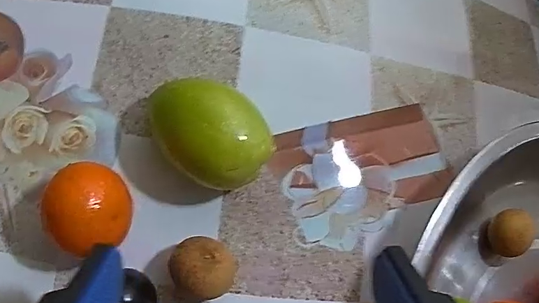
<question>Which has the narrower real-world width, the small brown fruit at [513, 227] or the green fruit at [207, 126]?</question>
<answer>the small brown fruit</answer>
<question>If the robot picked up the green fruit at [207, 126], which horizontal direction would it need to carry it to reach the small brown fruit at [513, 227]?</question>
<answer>right</answer>
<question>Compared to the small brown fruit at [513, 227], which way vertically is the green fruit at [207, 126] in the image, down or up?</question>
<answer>up</answer>
